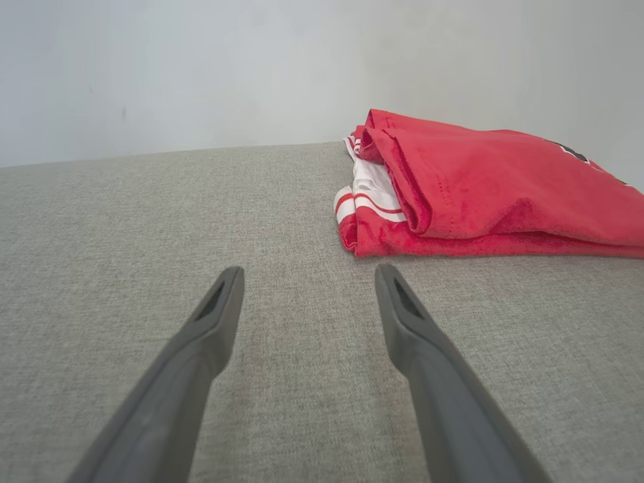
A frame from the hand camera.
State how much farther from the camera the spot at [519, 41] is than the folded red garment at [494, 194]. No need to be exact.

30 cm.

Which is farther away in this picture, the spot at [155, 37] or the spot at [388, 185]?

The spot at [155, 37].

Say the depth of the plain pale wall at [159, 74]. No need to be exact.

45 cm.

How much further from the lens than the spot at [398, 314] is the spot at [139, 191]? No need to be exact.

15 cm.

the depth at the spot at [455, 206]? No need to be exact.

17 cm.

